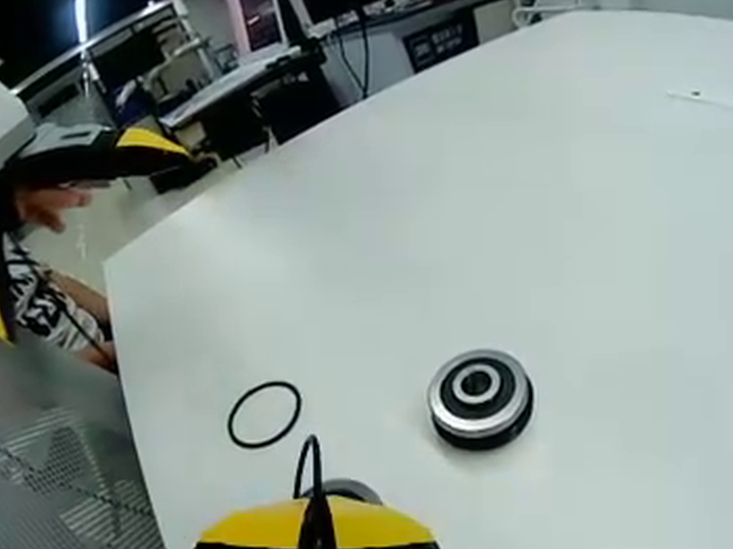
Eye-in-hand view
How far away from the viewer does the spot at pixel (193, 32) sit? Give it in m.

I'd estimate 4.520 m.

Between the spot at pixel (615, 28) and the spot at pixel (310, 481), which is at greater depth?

The farther one is the spot at pixel (615, 28).

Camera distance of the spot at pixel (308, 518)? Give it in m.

Around 0.092 m.

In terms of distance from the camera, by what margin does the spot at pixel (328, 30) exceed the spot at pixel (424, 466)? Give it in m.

2.305 m more distance.

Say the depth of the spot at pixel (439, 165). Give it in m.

It's 0.391 m away.

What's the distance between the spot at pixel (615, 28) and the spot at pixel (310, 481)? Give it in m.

I'd say 0.913 m.

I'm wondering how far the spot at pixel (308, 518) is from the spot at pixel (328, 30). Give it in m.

About 2.873 m, straight-line.

